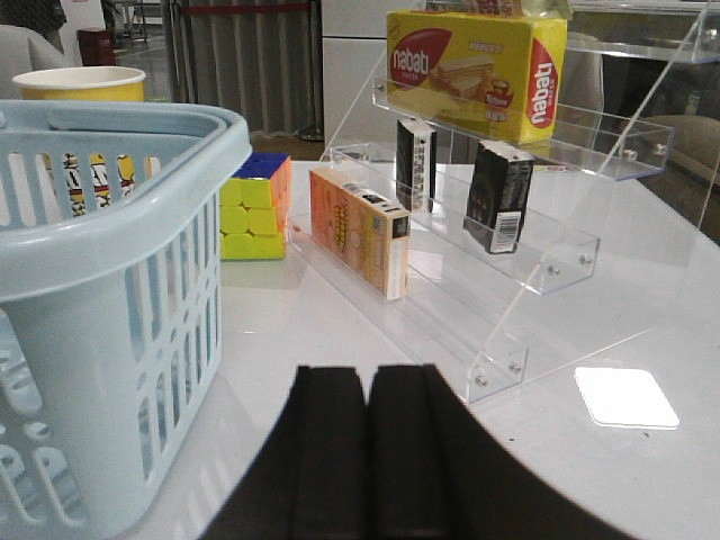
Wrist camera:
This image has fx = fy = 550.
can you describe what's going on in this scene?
a dark gripper is reaching over a white table with a pale blue plastic basket on the left and a clear tiered rack on the right. the rack holds a few small boxes with a yellow nabati box up high, and there's a colourful puzzle cube near the basket. some furniture and chairs can be seen in the background.
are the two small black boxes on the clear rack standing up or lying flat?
standing upright
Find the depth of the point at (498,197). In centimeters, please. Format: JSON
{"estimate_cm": 40.5}
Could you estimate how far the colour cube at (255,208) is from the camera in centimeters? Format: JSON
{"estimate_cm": 55.1}
